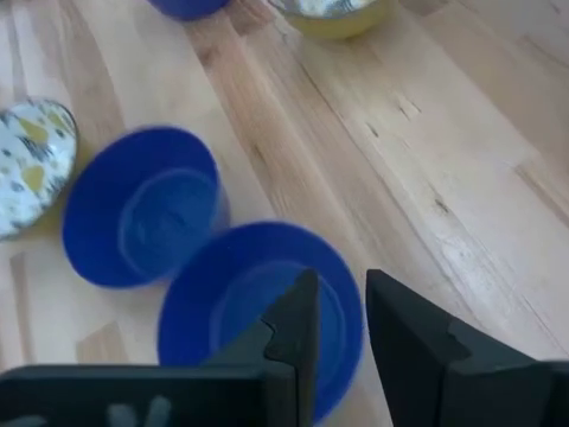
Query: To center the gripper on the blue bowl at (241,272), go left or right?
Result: left
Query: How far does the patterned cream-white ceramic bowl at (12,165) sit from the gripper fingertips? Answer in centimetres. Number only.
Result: 34.4
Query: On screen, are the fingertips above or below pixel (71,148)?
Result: below
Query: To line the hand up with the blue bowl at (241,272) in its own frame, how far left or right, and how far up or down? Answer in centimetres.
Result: left: 5.4, then down: 7.1
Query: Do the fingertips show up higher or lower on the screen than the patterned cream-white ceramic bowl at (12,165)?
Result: lower
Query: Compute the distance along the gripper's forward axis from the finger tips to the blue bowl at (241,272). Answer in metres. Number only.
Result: 0.133
